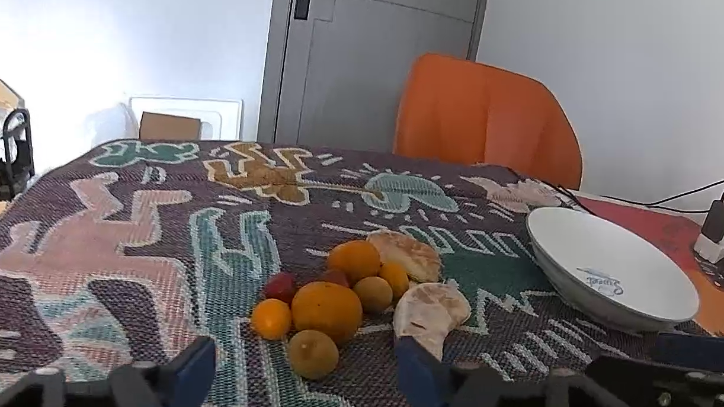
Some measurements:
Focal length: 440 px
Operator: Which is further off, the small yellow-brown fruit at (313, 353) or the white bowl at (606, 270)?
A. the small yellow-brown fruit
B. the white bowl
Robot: B
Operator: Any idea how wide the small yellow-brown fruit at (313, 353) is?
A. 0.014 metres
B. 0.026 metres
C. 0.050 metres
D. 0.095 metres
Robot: B
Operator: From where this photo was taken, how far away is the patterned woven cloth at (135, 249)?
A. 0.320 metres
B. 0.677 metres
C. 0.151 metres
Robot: A
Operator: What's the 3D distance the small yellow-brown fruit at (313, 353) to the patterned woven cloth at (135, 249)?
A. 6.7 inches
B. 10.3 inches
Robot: A
